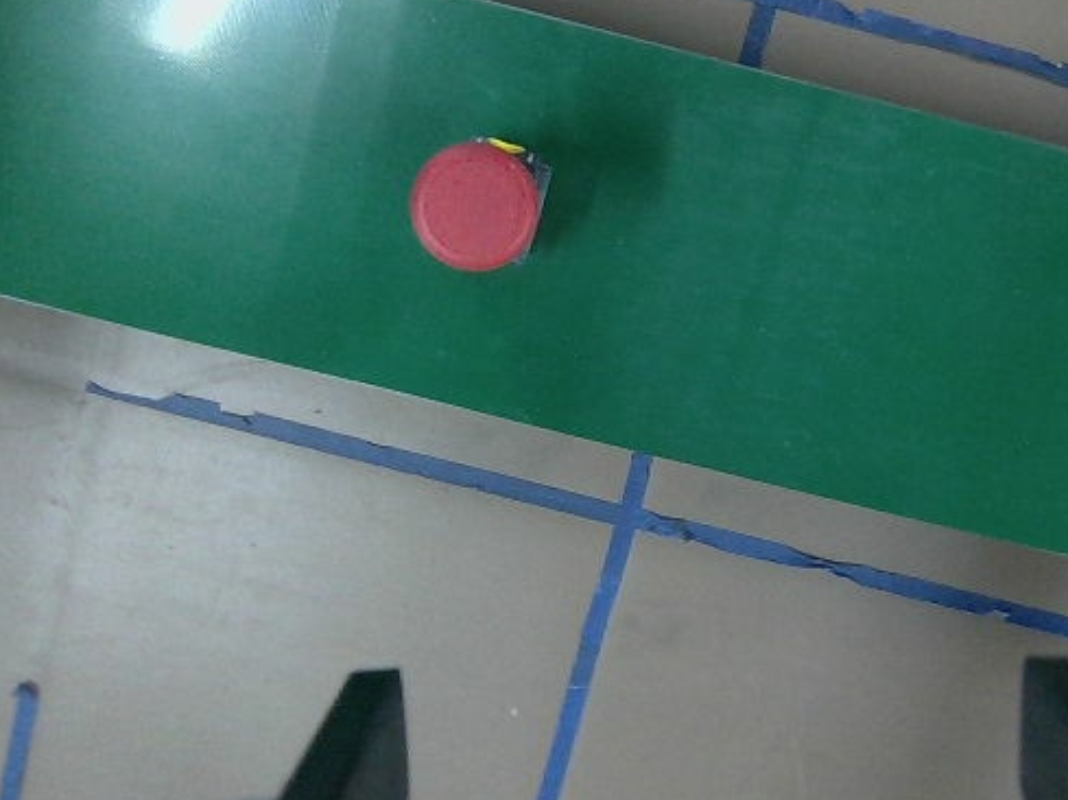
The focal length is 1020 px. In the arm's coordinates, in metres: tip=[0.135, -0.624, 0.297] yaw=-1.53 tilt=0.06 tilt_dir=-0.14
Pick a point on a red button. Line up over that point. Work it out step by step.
Red button: pixel (475, 204)
Where the gripper would land: (658, 442)
Offset right in the picture ~ -0.057 m
Offset up in the picture ~ 0.086 m
Picture right, in the arm's axes = (cos(yaw), sin(yaw)) = (cos(-1.53), sin(-1.53)) = (0.041, -0.999)
Picture up, in the arm's axes = (-sin(yaw), cos(yaw)) = (0.999, 0.041)
Move = offset right * picture right + offset up * picture up = -0.057 * (0.041, -0.999) + 0.086 * (0.999, 0.041) = (0.084, 0.060) m
New position = tip + move = (0.135, -0.624) + (0.084, 0.060) = (0.219, -0.564) m
Length of the move = sqrt(0.084**2 + 0.060**2) = 0.103 m
Lined up already (within 0.02 m)? 0.103 >= 0.02, so no
